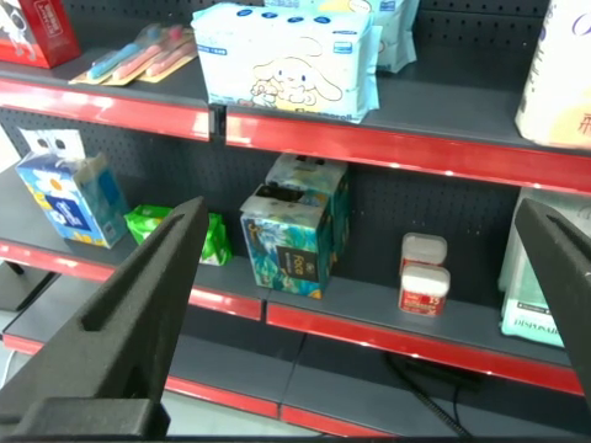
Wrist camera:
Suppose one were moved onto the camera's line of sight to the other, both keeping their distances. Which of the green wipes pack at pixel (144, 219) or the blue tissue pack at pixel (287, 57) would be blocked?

The green wipes pack

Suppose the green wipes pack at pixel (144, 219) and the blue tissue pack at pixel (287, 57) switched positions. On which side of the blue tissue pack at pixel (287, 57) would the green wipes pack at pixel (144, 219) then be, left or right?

Right

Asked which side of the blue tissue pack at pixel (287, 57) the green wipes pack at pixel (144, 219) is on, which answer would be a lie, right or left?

Right

